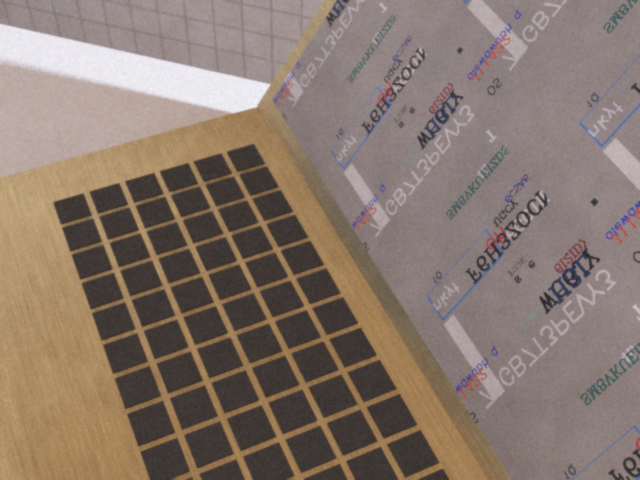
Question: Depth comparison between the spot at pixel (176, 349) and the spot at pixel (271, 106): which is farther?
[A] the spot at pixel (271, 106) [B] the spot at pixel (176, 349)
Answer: [A]

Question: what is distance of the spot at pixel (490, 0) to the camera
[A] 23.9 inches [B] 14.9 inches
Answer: [B]

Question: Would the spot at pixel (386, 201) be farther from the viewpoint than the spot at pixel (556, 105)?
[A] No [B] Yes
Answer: [B]

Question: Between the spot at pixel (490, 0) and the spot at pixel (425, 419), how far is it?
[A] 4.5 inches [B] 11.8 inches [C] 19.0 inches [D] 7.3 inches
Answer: [D]

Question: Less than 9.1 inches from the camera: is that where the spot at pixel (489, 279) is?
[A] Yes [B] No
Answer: [B]

